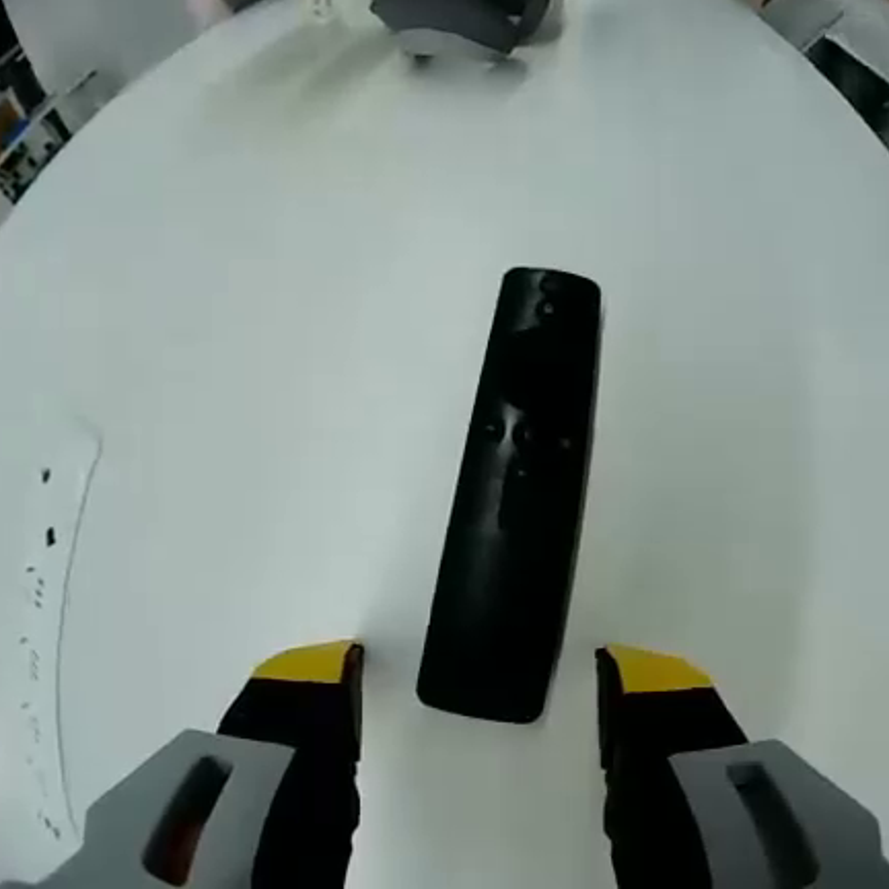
closest to lens, the long black remote control or the white table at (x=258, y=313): long black remote control
the long black remote control width (centimeters): 4.0
